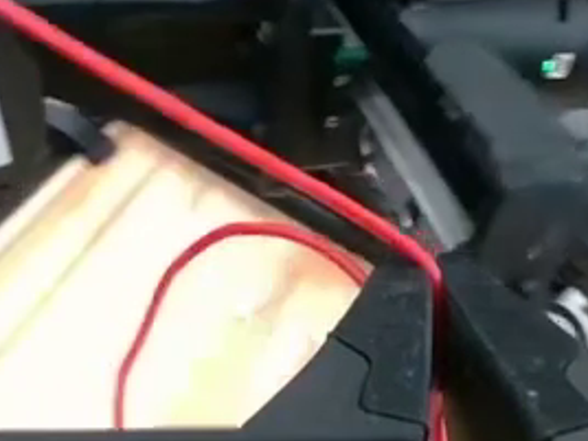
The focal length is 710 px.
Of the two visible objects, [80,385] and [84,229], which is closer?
[80,385]

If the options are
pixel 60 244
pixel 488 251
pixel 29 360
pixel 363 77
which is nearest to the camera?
pixel 488 251

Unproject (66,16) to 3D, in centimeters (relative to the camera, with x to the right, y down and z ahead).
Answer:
(-4.3, -3.9, 13.8)

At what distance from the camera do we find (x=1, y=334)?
0.412 metres

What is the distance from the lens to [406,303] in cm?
8.4

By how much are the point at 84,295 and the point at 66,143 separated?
125mm

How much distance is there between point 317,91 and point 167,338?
334 millimetres

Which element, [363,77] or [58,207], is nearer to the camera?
[363,77]

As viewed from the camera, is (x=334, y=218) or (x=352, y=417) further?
(x=334, y=218)

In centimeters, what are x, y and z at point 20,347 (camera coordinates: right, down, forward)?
(-14.7, 6.8, 41.1)

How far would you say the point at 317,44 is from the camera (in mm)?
138

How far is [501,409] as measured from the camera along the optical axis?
7.0cm

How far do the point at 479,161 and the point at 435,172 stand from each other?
0.011m

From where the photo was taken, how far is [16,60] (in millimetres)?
126

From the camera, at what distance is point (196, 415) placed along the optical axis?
16.91 inches

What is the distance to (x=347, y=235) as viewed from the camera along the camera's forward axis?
56.9 centimetres

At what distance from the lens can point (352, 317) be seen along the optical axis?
3.19 inches

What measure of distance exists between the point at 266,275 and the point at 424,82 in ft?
1.324

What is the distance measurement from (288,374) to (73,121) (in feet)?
0.782

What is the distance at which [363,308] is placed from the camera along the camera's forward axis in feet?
0.275

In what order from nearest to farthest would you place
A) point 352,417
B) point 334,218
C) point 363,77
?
point 352,417
point 363,77
point 334,218

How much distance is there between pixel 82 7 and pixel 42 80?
0.056 feet

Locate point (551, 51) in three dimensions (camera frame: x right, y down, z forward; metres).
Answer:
(0.062, -0.040, 0.161)
